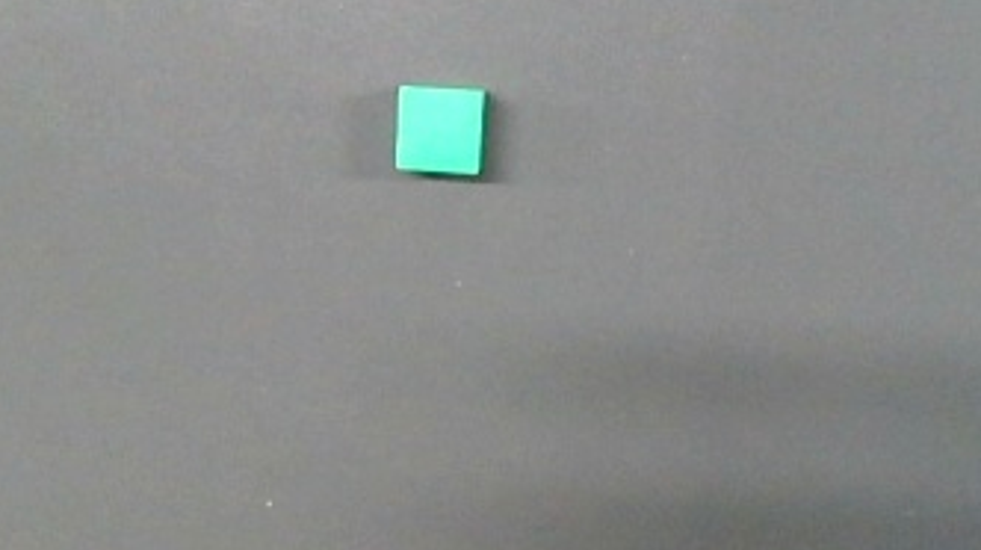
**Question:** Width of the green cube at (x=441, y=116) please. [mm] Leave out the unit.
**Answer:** 37

